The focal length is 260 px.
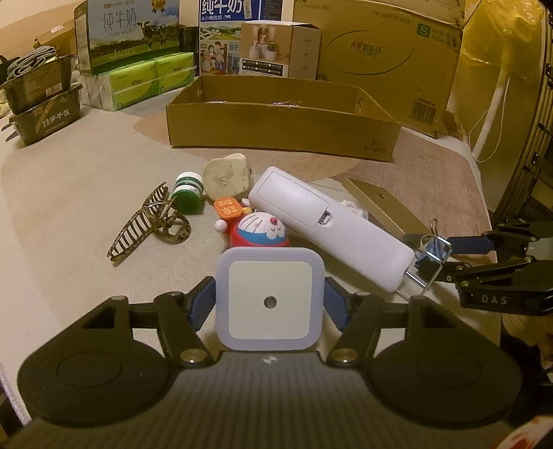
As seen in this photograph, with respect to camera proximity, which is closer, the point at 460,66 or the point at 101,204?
the point at 101,204

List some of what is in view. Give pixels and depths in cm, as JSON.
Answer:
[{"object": "open cardboard tray", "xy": [280, 130], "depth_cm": 33.3}, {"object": "green-capped bottle", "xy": [188, 192], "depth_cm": 23.6}, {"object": "blue binder clip", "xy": [432, 252], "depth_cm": 17.1}, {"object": "cream plug", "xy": [225, 174], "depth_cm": 25.1}, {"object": "square white night light", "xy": [270, 299], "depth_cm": 13.6}, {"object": "long white remote-like case", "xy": [328, 225], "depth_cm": 19.4}]

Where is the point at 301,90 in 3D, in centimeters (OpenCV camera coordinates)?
(6.7, -26.6, 48.5)

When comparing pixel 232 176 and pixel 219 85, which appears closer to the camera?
pixel 232 176

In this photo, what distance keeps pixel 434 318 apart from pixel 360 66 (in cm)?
58.1

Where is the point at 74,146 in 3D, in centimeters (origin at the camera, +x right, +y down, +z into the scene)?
(-35.7, -13.1, 35.7)

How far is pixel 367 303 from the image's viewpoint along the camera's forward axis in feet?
0.300

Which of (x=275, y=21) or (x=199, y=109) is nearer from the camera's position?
(x=199, y=109)

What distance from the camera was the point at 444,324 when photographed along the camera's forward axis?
2.72 inches

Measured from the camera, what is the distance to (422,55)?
0.389m

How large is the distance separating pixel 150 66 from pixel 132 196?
429mm

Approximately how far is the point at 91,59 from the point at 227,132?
0.437m

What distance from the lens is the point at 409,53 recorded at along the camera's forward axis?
40.4 cm

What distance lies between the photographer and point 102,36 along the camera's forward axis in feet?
1.257

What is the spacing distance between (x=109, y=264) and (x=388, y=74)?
604mm

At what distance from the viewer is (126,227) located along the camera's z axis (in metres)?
0.202

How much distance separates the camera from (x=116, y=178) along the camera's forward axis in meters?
0.290

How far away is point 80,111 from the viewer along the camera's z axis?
50.1 cm
